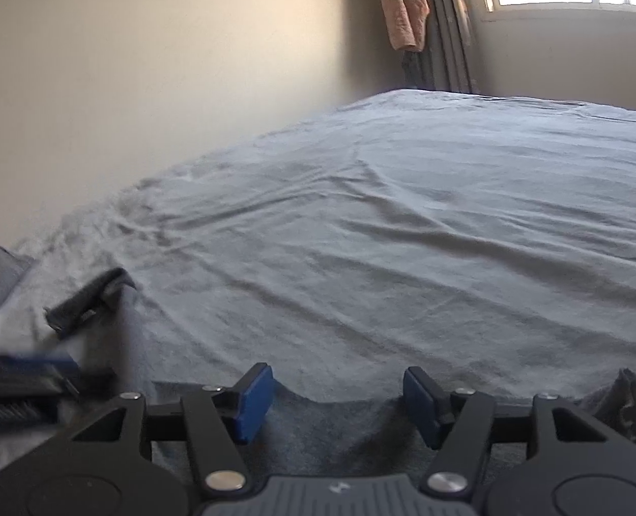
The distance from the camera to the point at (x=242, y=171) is 69.9 centimeters.
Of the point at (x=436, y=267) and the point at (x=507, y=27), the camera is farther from the point at (x=507, y=27).
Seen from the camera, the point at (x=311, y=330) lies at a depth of 22.5 centimeters.
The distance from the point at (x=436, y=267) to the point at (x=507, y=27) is 227.1 centimeters.
